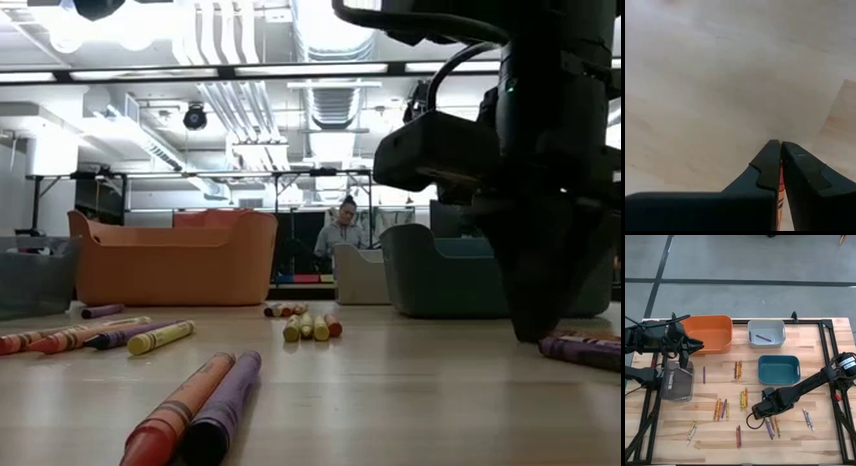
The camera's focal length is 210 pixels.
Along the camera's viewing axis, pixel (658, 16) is 103 mm out.
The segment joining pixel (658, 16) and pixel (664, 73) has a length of 27 mm.
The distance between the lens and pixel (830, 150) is 103 mm.
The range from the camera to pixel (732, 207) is 34 mm.
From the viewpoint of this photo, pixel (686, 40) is 103 mm away.
